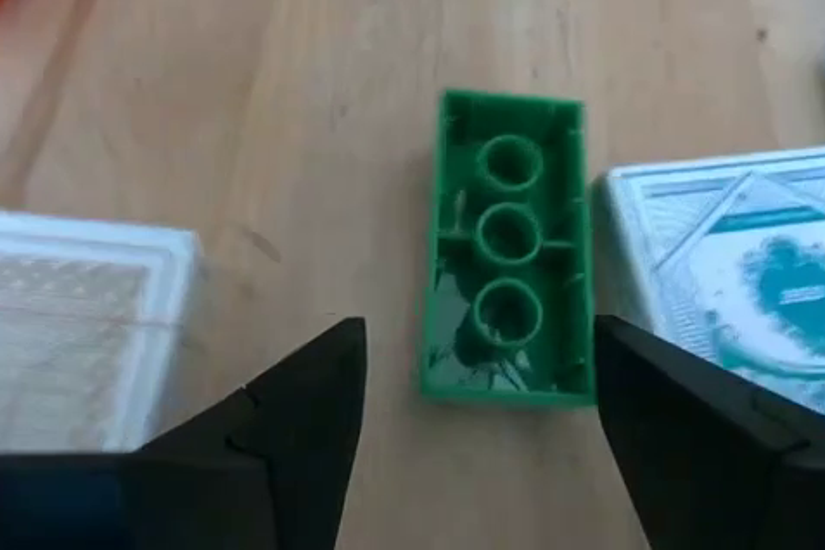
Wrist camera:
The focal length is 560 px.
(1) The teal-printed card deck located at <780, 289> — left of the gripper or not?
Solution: no
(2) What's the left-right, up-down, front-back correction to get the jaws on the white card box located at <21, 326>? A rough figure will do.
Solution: 0.08 m left / 0.01 m up / 0.01 m back
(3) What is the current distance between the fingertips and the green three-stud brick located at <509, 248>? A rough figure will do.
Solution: 0.02 m
